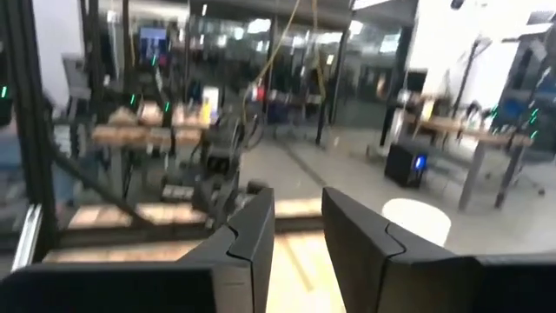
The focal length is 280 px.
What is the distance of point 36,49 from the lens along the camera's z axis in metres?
0.49

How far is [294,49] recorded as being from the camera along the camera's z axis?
171.24 inches

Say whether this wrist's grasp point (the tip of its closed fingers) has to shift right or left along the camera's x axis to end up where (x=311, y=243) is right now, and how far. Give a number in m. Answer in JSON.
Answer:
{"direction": "right", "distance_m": 0.080}

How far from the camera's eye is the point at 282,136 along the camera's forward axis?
4629 mm

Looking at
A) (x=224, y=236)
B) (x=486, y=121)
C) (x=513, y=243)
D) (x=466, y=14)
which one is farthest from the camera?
(x=466, y=14)

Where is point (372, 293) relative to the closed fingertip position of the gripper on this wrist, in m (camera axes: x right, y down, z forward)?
(0.012, 0.015, -0.043)

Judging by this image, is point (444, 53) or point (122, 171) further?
point (444, 53)

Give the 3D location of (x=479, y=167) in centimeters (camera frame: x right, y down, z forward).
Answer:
(196.8, 14.0, 270.9)

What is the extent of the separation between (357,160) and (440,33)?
2234mm

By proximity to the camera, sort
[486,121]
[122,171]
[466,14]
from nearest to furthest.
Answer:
[122,171]
[486,121]
[466,14]

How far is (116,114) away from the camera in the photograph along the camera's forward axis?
1.77m

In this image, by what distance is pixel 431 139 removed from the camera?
348.5 centimetres

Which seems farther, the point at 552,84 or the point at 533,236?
the point at 552,84

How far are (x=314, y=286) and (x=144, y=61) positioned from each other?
311.7cm

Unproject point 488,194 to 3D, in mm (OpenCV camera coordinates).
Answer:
(2353, 458, 3091)

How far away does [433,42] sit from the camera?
4180 mm

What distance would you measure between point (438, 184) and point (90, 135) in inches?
140.39

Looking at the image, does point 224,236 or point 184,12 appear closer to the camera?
point 224,236

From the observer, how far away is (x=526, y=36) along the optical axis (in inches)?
124.32

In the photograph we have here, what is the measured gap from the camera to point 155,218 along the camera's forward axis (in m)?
0.72

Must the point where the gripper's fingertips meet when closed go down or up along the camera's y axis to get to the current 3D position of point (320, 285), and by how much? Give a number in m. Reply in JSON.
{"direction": "down", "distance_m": 0.258}

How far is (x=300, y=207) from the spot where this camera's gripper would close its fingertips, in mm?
787

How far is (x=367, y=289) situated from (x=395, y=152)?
3561mm

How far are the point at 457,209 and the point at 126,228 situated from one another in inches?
121.74

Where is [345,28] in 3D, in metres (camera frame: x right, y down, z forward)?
(1.082, -1.957, 4.409)

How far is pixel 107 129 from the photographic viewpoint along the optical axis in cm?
150.7

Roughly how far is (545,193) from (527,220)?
124.1cm
